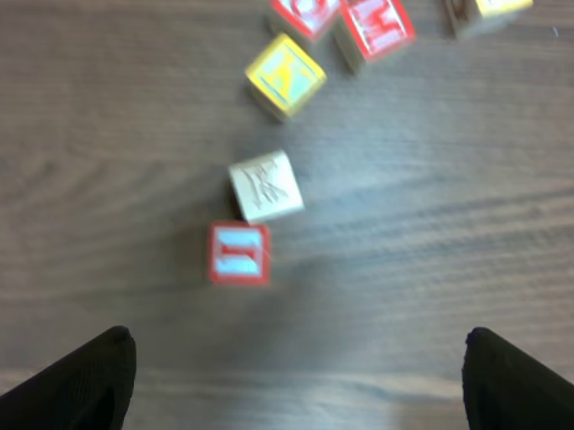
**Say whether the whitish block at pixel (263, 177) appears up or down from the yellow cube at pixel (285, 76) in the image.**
Down

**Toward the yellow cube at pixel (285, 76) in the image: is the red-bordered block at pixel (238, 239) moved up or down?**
Up

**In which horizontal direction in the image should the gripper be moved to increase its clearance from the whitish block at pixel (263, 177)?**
Right

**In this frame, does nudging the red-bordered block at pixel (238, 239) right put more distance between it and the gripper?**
No

